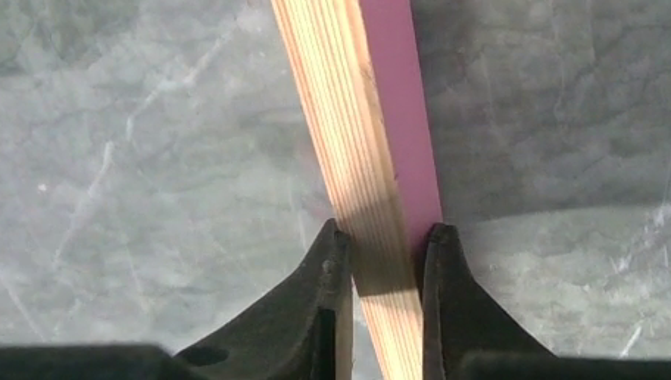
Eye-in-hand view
When you look at this picture and think about how far things are from the camera, which would you say is nearer, point x=91, y=221 or point x=518, y=56?
point x=518, y=56
dist point x=518, y=56 to point x=218, y=103, in cm? No need to be exact.
~8 cm
For this image, determine the depth of point x=27, y=176. (Unit: cm) No need to be exact.
~22 cm
Is point x=396, y=314 at a shallower depth than point x=506, y=65?
no
Checking: how far is point x=218, y=103 from my camera right now, in cm? No need to be exact.
~16 cm
Range to point x=72, y=307, in cm? No need to be exact.
~28 cm
